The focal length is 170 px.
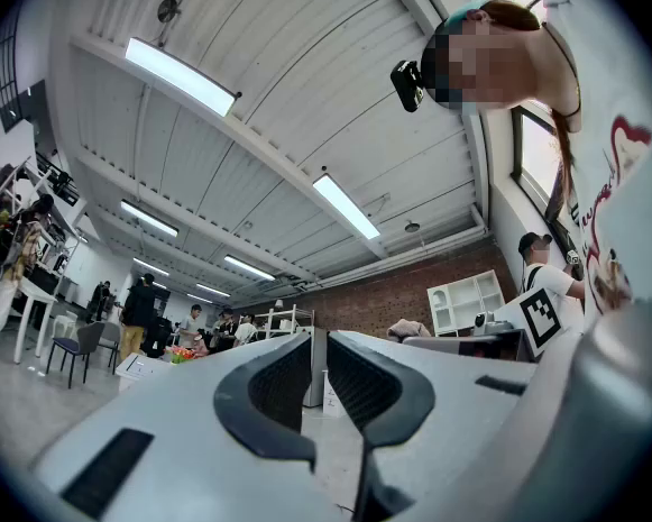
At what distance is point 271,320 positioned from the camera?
4242 millimetres

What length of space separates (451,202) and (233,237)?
12.609 feet

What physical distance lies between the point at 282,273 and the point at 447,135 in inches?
173.84

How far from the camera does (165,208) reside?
6.864 feet

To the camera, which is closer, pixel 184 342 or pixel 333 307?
pixel 184 342

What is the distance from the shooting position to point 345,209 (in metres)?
1.94

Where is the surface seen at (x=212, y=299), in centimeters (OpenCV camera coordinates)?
(-442.8, 156.6, 584.9)

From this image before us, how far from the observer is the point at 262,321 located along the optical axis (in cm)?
519.4

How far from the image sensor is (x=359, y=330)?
3301 mm

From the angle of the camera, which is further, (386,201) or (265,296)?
(265,296)

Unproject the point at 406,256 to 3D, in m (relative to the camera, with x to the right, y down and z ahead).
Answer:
(1.432, -0.068, 2.878)

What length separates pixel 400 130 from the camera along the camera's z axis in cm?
140.3

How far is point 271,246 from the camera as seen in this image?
3399mm

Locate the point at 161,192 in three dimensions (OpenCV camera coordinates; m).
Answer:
(-2.785, -1.126, 2.008)

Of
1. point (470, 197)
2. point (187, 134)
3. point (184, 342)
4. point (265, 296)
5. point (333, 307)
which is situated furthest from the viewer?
point (265, 296)

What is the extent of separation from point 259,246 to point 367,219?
7.713 feet

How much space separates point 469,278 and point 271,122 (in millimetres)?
3281

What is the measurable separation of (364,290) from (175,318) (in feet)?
21.75

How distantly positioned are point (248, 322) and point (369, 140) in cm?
337.9

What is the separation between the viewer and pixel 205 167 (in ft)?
5.73

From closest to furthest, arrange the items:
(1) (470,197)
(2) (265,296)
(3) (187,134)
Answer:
(3) (187,134) < (1) (470,197) < (2) (265,296)

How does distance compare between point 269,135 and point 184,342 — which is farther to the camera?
point 184,342

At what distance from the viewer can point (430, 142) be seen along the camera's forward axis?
1462 millimetres
